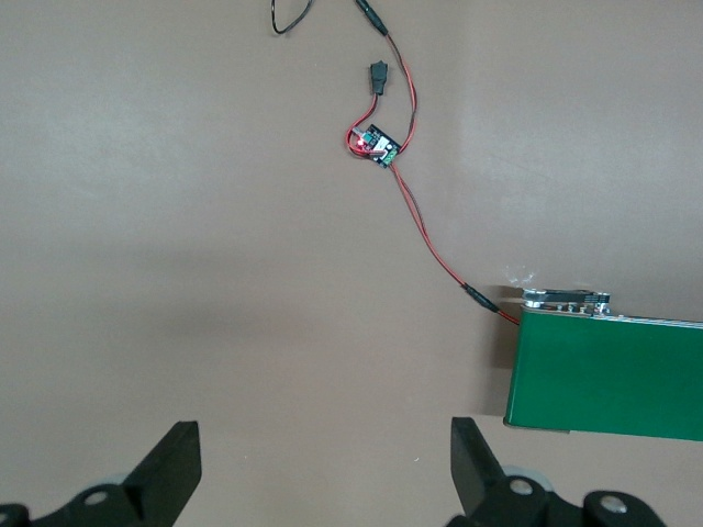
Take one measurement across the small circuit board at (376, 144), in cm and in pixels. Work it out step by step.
Real size ≈ 4.9 cm
Opposite edges: (364, 134), (393, 158)
Apparent size = sqrt((393 - 364)^2 + (158 - 134)^2) = 38 px
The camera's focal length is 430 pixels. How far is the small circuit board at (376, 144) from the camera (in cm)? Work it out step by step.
Distance = focal length * real size / apparent size = 430 * 4.9 / 38 = 55.4 cm
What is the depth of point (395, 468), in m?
0.626
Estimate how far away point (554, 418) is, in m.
0.535
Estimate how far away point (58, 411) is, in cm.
61.8
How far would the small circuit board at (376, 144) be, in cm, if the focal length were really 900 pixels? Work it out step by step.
Distance = focal length * real size / apparent size = 900 * 4.9 / 38 = 116.1 cm
